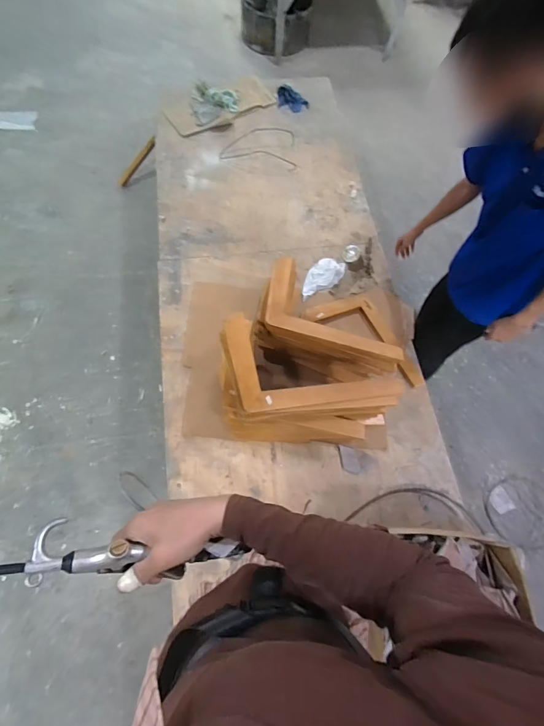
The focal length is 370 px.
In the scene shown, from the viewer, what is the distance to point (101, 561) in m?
0.340

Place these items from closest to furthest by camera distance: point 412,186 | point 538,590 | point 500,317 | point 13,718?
1. point 500,317
2. point 13,718
3. point 538,590
4. point 412,186

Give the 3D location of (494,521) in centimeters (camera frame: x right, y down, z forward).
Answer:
(98.7, 70.4, 162.8)

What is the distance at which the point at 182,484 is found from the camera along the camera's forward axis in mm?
1217

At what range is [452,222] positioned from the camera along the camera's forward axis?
1.955 metres

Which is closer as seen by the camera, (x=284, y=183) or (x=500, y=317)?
(x=500, y=317)

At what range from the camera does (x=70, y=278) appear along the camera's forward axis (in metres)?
2.014

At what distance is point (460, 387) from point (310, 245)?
1.025 m

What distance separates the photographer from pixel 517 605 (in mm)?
946

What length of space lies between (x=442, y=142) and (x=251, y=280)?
49.28 inches

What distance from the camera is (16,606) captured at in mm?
1463

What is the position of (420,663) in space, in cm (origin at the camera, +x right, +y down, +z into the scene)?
(7.5, 15.3, 18.6)

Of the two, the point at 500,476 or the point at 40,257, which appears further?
the point at 40,257

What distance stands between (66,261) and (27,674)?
1.862 m

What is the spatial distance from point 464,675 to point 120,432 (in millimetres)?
1772

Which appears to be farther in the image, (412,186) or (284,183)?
(412,186)

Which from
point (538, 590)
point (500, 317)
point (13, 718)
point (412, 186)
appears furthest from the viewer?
point (412, 186)

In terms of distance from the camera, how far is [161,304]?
144.8cm

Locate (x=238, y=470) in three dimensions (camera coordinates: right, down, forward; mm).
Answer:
(-114, 366, 1253)

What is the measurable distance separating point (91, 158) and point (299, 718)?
2834mm

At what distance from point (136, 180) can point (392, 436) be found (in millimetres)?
2091

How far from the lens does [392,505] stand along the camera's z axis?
1.215 metres

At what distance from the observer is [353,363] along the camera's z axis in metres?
1.281
